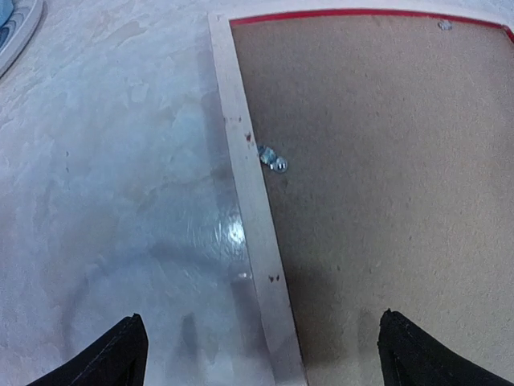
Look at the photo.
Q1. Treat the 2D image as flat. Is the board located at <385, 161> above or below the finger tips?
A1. above

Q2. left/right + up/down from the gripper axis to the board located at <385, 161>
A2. 8 cm to the right and 4 cm up

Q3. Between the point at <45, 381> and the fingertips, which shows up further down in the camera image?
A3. the point at <45, 381>

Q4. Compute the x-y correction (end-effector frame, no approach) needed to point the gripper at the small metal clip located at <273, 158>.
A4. 1 cm to the right and 3 cm up

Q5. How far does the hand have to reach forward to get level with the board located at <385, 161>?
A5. roughly 9 cm

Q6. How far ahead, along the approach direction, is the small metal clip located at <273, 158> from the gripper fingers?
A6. roughly 9 cm

